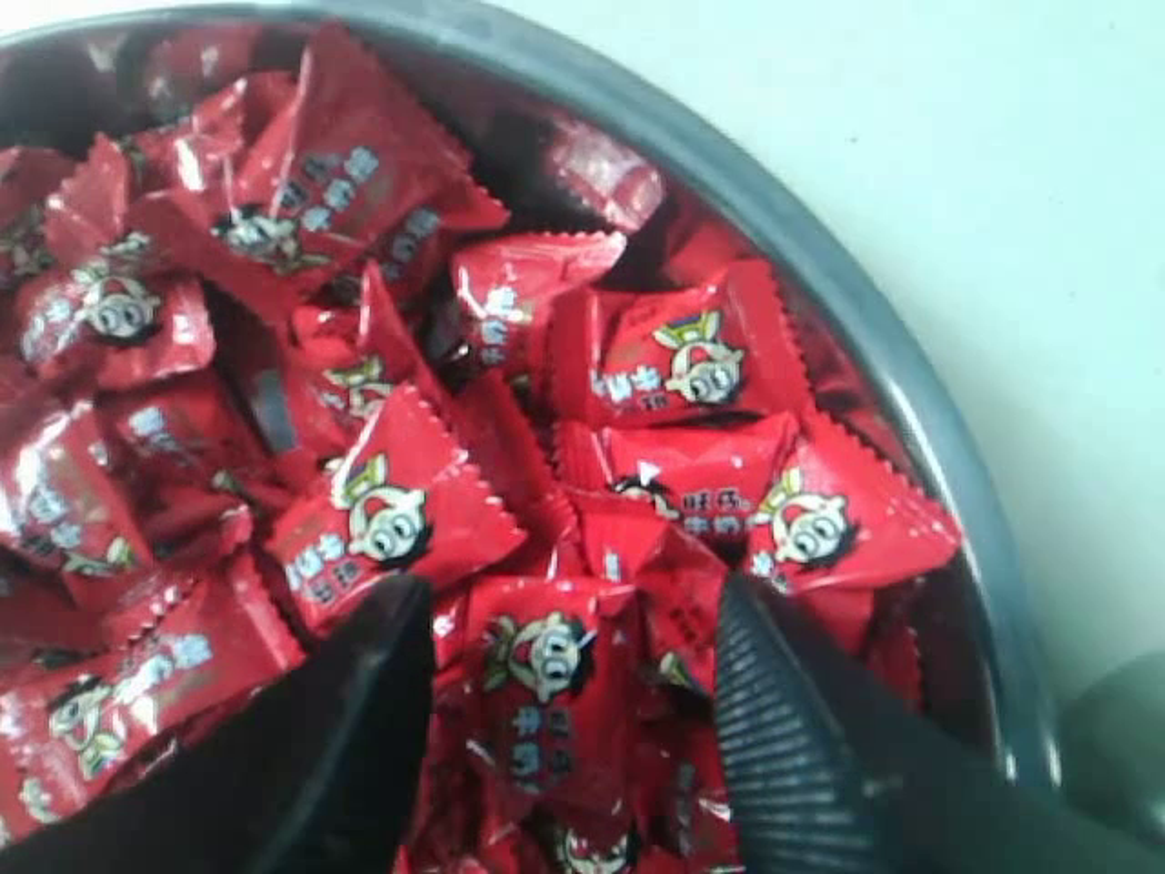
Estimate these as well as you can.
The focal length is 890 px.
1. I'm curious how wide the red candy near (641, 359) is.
approx. 2.0 cm
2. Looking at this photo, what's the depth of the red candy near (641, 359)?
approx. 13.8 cm
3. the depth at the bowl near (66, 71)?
approx. 13.6 cm
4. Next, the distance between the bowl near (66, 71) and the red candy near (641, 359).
approx. 9.7 cm
